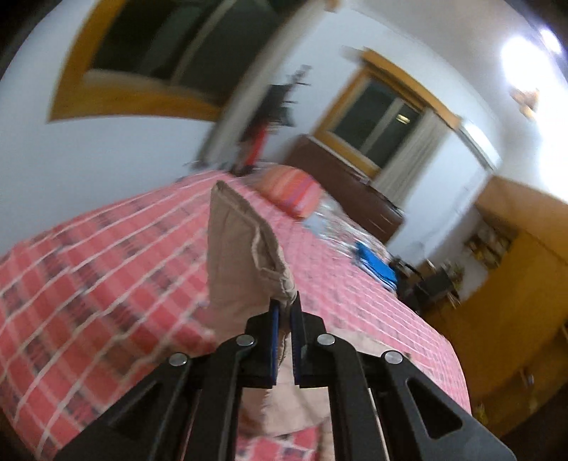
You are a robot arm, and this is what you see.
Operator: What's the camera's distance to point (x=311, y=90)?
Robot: 242.8 centimetres.
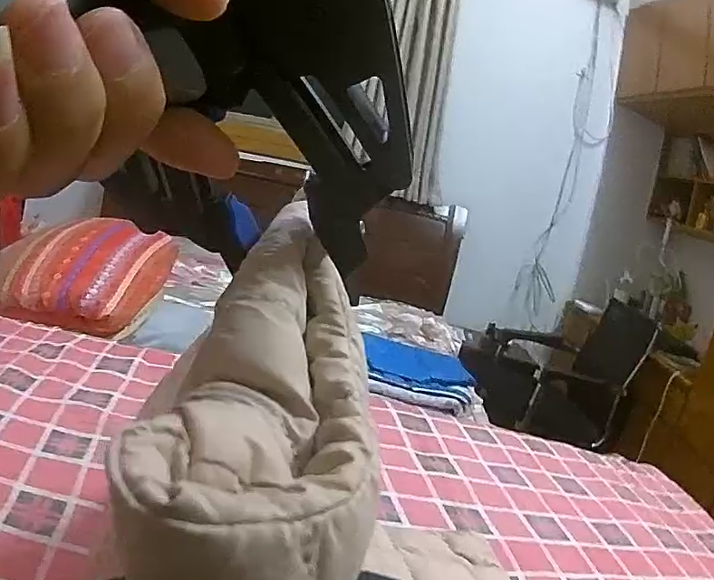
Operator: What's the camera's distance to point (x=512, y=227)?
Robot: 287.4 centimetres.
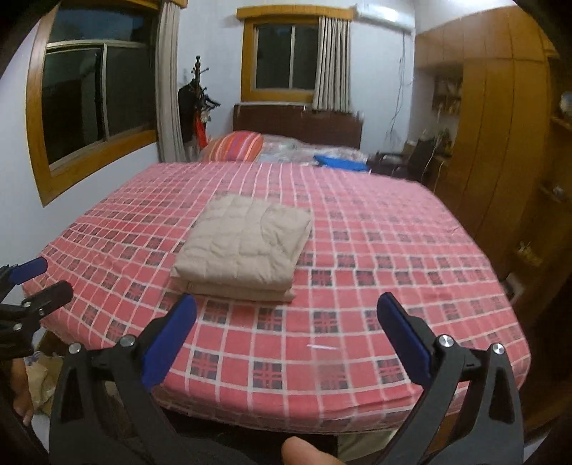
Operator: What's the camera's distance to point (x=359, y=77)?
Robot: 227.1 centimetres.
